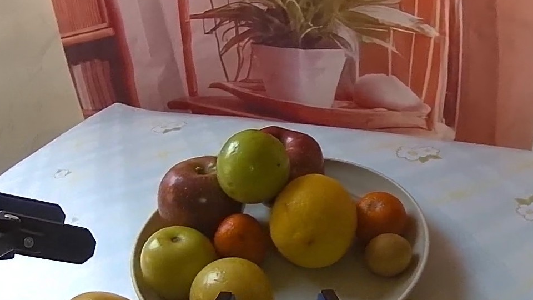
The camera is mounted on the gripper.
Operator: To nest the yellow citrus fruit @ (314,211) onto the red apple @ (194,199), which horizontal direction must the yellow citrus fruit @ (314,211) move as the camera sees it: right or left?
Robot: left
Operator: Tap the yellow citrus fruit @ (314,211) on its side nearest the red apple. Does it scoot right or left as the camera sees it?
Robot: right
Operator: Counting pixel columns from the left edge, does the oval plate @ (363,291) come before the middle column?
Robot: no
